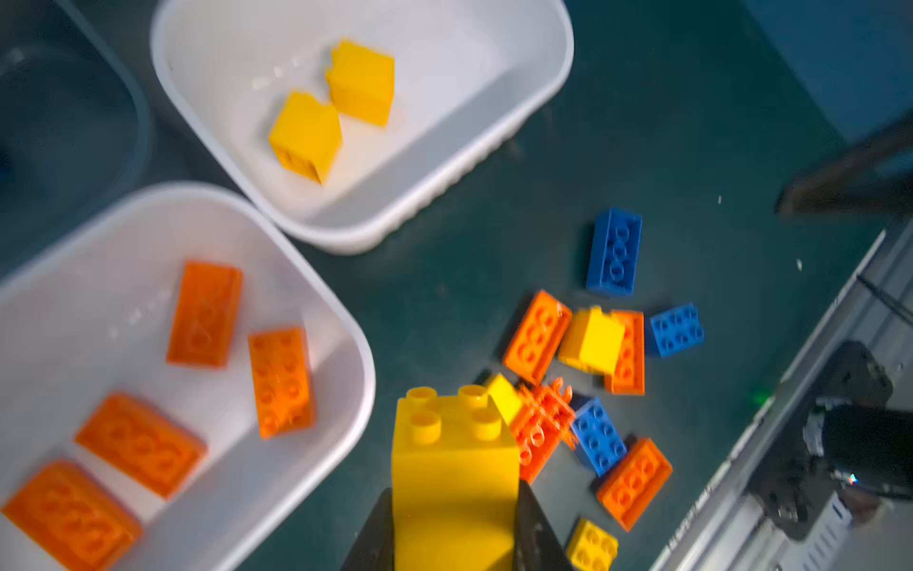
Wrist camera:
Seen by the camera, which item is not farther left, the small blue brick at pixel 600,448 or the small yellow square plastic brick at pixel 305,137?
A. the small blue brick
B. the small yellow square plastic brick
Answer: A
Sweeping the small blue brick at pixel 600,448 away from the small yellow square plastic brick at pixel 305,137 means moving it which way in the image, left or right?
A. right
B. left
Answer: A
